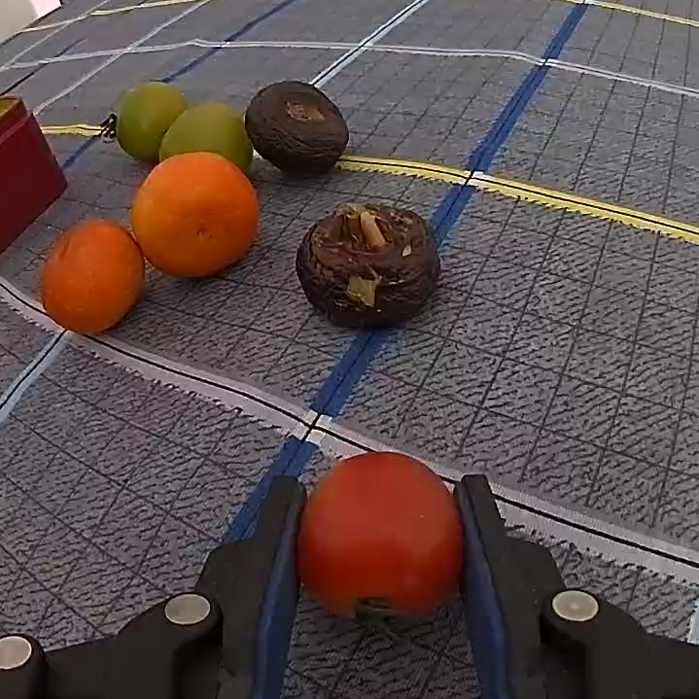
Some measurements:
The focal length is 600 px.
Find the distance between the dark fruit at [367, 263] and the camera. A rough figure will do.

Approx. 15cm

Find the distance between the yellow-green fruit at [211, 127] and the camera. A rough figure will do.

Approx. 20cm

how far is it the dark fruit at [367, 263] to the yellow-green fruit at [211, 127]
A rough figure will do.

Approx. 9cm

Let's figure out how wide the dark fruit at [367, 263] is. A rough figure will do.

Approx. 4cm

